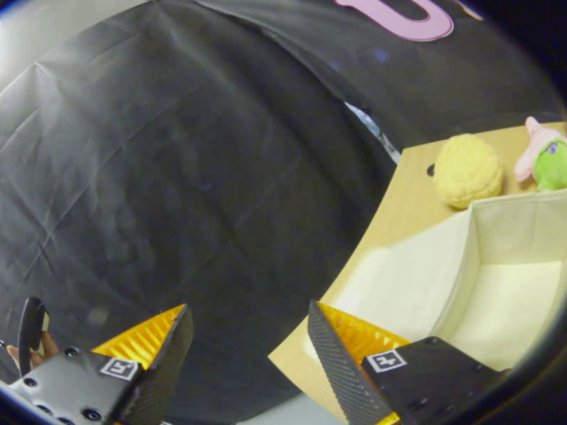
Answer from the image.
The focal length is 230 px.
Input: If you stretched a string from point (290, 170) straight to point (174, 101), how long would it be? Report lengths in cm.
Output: Estimated: 38.9 centimetres.
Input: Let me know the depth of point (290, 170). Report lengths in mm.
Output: Close to 647 millimetres.
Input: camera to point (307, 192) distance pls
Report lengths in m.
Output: Close to 0.676 metres.
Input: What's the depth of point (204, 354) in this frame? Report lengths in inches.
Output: Around 20.7 inches.
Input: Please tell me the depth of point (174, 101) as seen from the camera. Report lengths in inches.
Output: I'd estimate 19.8 inches.
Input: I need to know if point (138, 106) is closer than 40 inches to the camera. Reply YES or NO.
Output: YES
